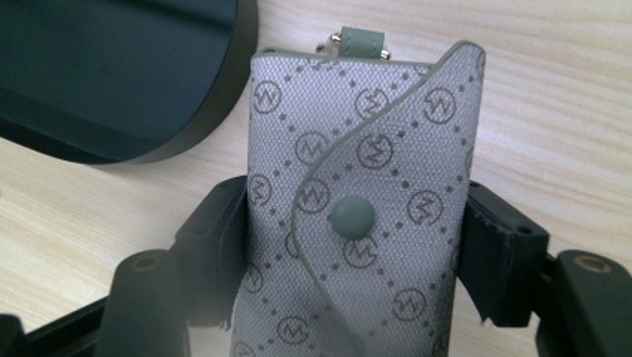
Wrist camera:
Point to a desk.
(552, 112)

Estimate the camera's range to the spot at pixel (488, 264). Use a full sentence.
The photo places the spot at pixel (488, 264) at a depth of 6.8 cm.

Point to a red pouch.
I can't spot any red pouch.

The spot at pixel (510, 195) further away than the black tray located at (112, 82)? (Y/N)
N

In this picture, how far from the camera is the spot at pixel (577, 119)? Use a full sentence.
The camera is separated from the spot at pixel (577, 119) by 15.2 cm.

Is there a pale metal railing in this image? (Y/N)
N

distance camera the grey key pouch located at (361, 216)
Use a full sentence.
Along the camera's viewing axis, the grey key pouch located at (361, 216) is 6.6 cm out.

